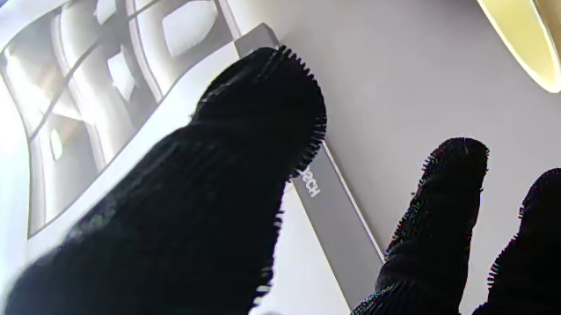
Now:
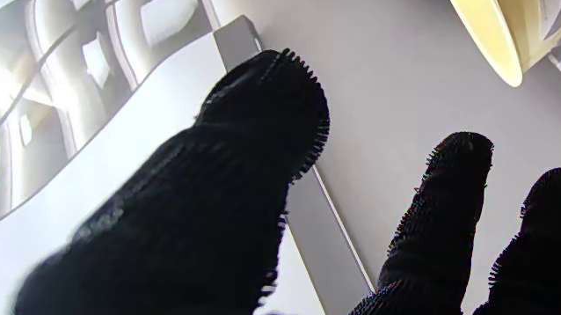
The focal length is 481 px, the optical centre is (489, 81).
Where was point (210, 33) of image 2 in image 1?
[231, 42]
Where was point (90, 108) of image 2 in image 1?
[116, 121]
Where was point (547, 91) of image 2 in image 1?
out of view
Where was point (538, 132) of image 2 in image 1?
out of view
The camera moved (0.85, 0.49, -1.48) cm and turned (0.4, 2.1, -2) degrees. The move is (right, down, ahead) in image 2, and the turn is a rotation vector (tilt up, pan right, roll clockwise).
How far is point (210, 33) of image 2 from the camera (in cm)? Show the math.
Same point in image 1: (231, 42)
Lens distortion: small
With the camera's turn undone = (231, 42) rotated by (-0.4, -2.1, 2) degrees = (210, 35)
Parallax in y = 35 - 33 = 2 px, too small to triangulate
Depth ~ 71.7 cm
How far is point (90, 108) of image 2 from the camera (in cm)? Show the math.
Same point in image 1: (116, 121)
Lens distortion: small
With the camera's turn undone = (116, 121) rotated by (-0.4, -2.1, 2) degrees = (85, 112)
Parallax in x = 85 - 90 = -5 px, too small to triangulate
Depth ~ 72.5 cm
